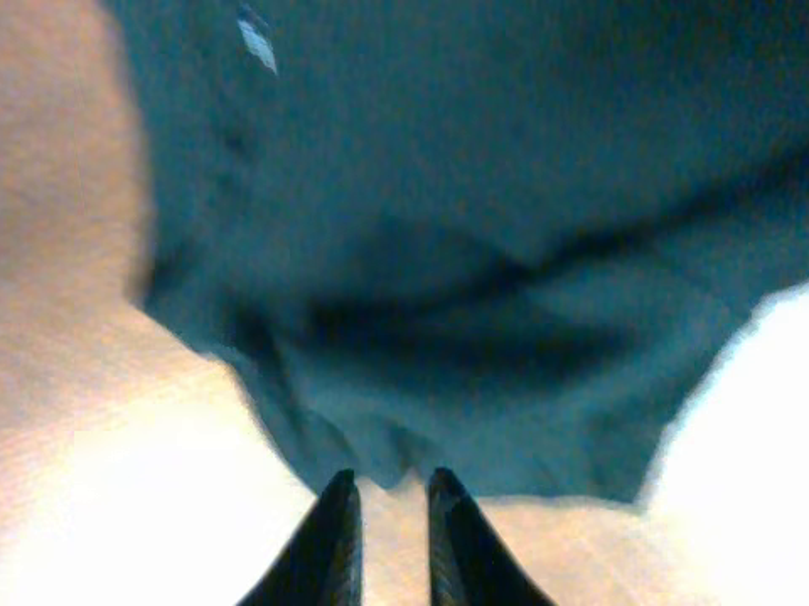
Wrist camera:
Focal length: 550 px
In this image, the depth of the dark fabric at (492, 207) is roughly 0.177 metres.
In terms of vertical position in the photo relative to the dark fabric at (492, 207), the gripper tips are further down.
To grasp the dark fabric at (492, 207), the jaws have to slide right.
